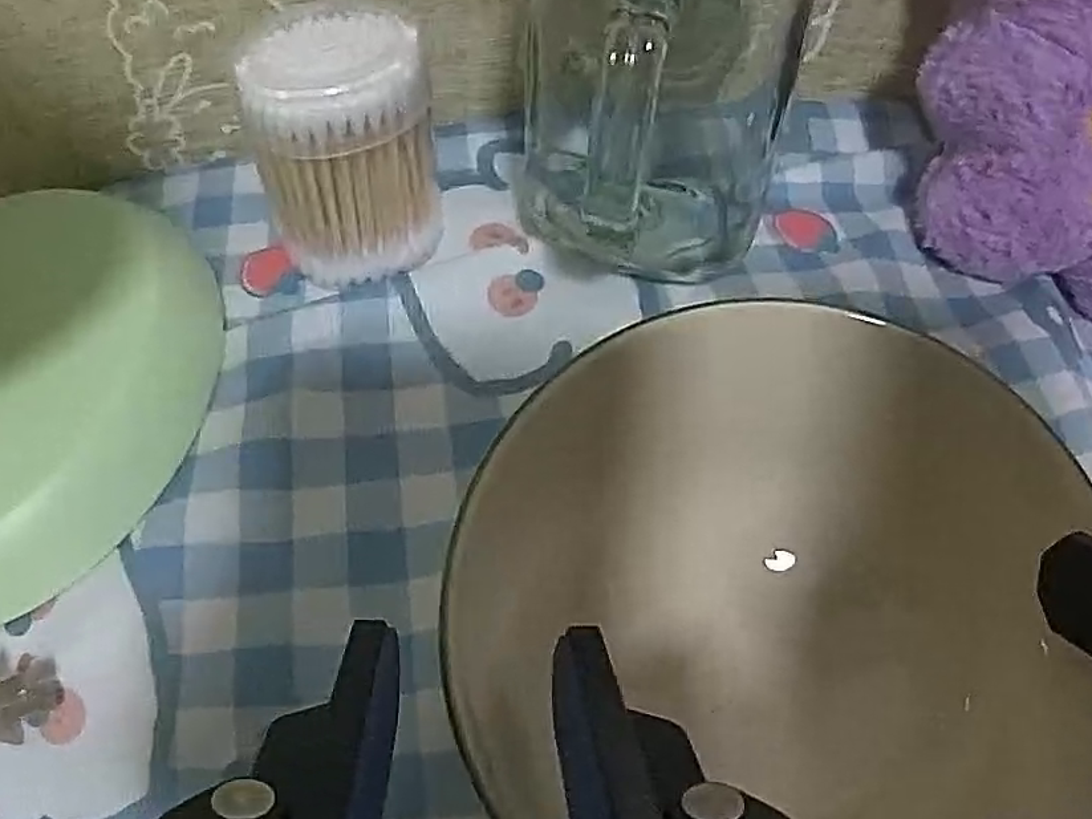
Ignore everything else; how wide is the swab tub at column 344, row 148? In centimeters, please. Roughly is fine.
Best guess: 5 cm.
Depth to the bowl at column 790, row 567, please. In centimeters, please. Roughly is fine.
About 16 cm.
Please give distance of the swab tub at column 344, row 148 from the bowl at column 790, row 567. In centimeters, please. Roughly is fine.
15 cm or so.
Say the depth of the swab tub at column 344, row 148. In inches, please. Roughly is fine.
Roughly 8 in from the viewpoint.
